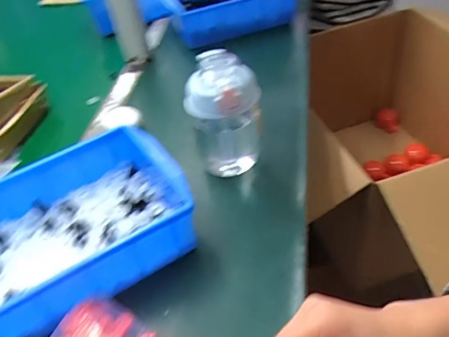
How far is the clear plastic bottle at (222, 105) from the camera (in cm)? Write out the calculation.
Edges: (221, 48), (221, 177)
Real span ≈ 16.1 cm
Span in the image = 177 - 48 = 129 px
Focal length ≈ 410 px
Depth = focal length * real span / span in the image = 410 * 16.1 / 129 = 51.2 cm
